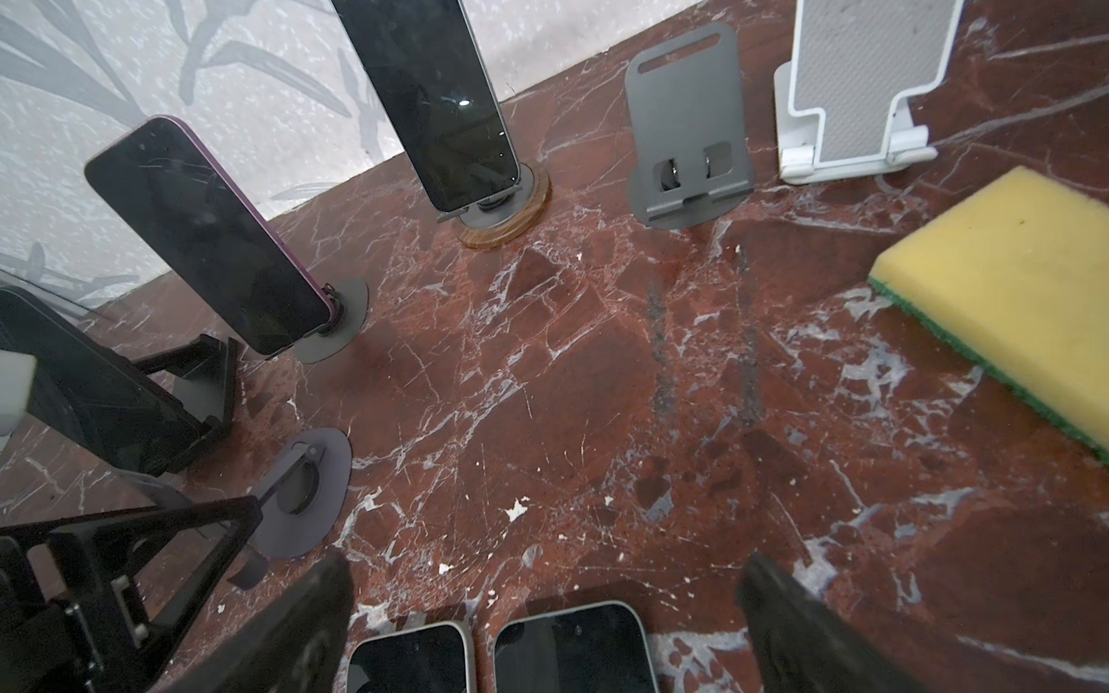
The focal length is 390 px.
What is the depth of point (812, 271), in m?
0.216
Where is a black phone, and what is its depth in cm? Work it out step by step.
Location: (410, 37)
Opposite edges: (386, 111), (482, 64)
Span in pixels = √((482 − 386)² + (111 − 64)²) = 107 px
Physical span ≈ 6.9 cm
Depth = focal length × physical span ÷ span in pixels = 390 × 6.9 ÷ 107 = 25.1 cm
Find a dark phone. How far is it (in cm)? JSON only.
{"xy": [159, 179], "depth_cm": 24.5}
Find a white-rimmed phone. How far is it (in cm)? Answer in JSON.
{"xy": [421, 660], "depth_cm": 19.0}
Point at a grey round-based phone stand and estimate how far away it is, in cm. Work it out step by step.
Location: (337, 340)
Opposite edges: (313, 363), (359, 277)
Span in pixels = √((359 − 313)² + (363 − 277)²) = 98 px
Physical span ≈ 8.4 cm
Depth = focal length × physical span ÷ span in pixels = 390 × 8.4 ÷ 98 = 33.4 cm
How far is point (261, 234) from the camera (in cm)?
26.8
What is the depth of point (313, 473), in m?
0.279
